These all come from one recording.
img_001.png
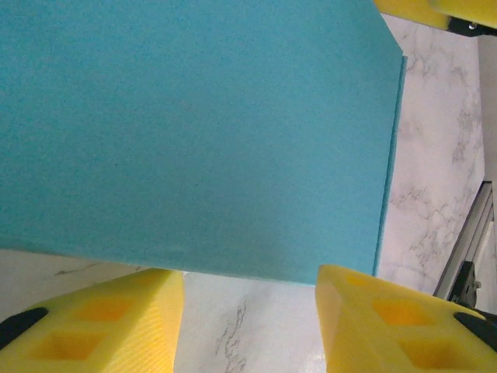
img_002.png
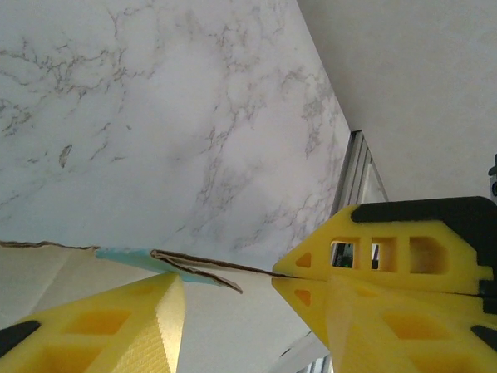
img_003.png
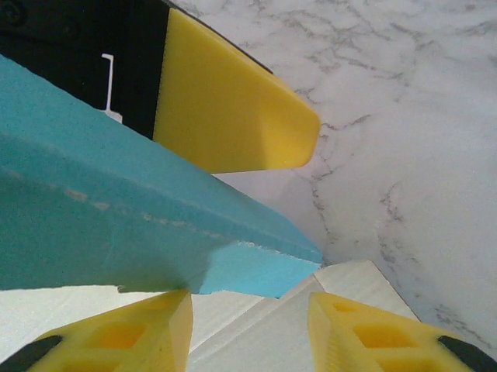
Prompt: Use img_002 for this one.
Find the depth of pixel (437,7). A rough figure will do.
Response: It's about 46 centimetres away.

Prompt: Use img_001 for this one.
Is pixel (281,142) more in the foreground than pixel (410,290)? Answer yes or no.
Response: No.

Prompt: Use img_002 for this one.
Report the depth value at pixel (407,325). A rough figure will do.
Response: That's 7 centimetres.

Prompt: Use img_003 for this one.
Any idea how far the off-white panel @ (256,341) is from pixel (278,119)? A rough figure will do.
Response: Around 11 centimetres.

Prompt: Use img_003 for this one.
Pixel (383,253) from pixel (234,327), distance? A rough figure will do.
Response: About 8 centimetres.

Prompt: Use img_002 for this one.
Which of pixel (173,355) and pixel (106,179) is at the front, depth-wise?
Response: Pixel (173,355) is closest.

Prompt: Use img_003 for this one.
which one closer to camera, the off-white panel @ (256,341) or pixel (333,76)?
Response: Pretty sure it's the off-white panel @ (256,341).

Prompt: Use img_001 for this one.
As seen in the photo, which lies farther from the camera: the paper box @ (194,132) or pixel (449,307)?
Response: The paper box @ (194,132) is further away.

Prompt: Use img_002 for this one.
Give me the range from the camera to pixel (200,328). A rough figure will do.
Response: Looks like 25 centimetres.

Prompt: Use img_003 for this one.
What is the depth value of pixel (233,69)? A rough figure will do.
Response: I'd estimate 9 centimetres.

